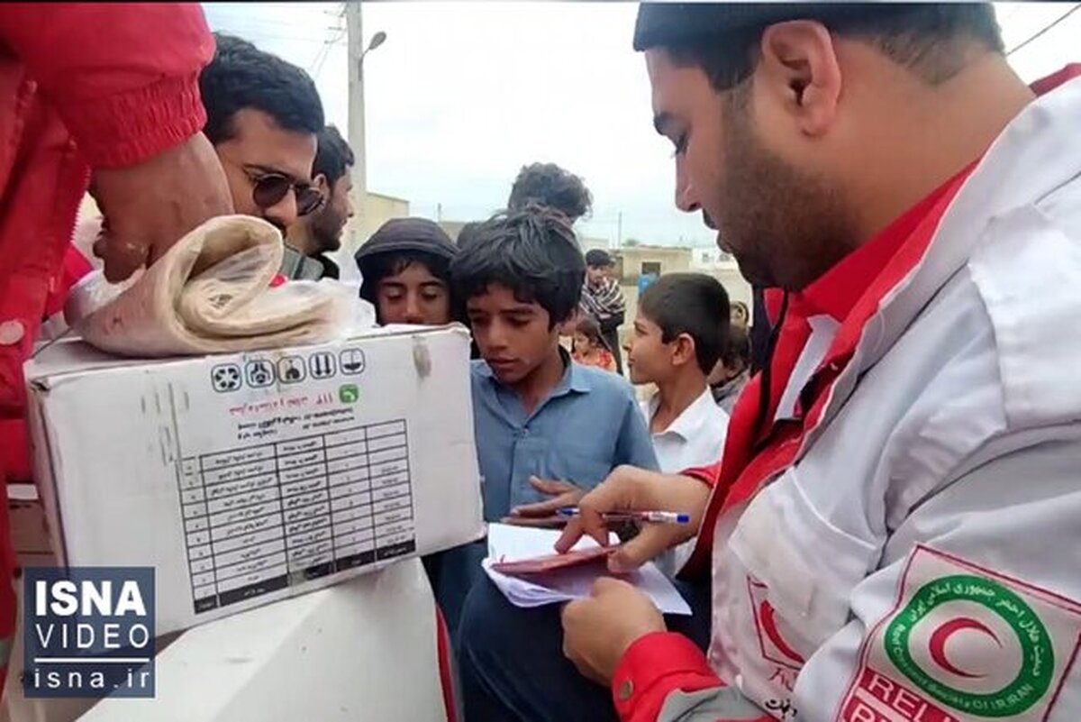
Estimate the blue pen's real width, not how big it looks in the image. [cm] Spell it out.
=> One centimetre.
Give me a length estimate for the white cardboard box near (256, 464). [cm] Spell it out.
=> Thirty-seven centimetres.
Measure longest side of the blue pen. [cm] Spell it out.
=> Fifteen centimetres.
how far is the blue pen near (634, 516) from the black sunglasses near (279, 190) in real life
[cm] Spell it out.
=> Sixty-nine centimetres.
